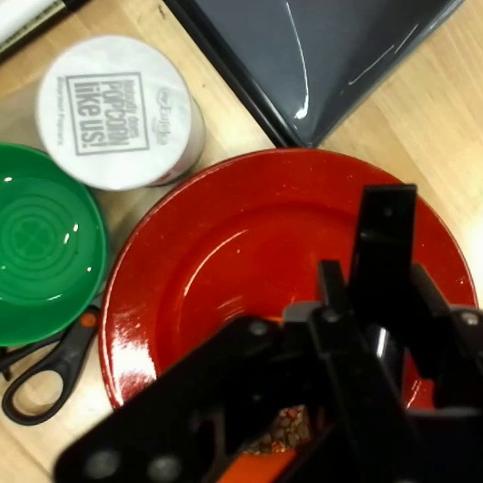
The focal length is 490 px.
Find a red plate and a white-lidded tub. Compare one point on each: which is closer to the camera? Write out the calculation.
Red plate: pixel (257, 255), depth ≈ 34.6 cm
White-lidded tub: pixel (117, 114), depth ≈ 25.2 cm
Comparison: 25.2 < 34.6
Closer to the camera: white-lidded tub
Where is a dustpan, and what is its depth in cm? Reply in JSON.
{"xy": [318, 54], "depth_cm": 33.3}
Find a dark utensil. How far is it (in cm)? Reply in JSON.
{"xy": [388, 218], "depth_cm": 15.6}
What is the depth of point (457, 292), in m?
0.349
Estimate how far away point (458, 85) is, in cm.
35.0
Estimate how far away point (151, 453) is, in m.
0.081
